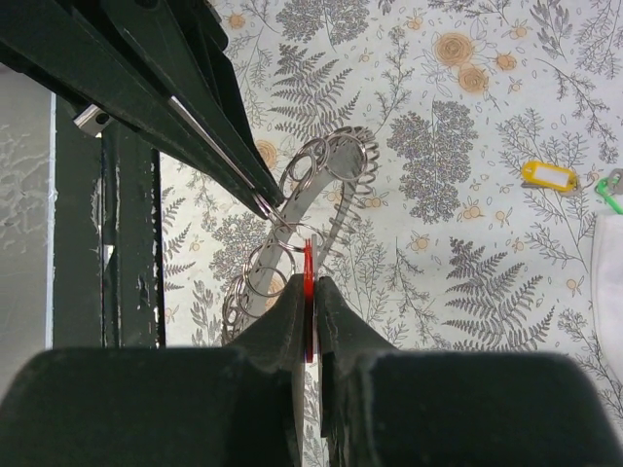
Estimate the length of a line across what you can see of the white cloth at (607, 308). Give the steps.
Physical size ≈ 12.7 cm
Opposite edges: (607, 216), (607, 360)
Size in pixels = 360 − 216 = 144 px
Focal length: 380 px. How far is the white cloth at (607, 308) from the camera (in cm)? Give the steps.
Distance from the camera = focal length × physical size / size in pixels = 380 × 12.7 / 144 = 33.5 cm
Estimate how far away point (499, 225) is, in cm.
36.5
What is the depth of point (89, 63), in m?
0.115
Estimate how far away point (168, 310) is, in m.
0.393
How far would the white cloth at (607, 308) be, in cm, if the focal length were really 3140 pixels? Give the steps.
Distance from the camera = focal length × physical size / size in pixels = 3140 × 12.7 / 144 = 276.9 cm
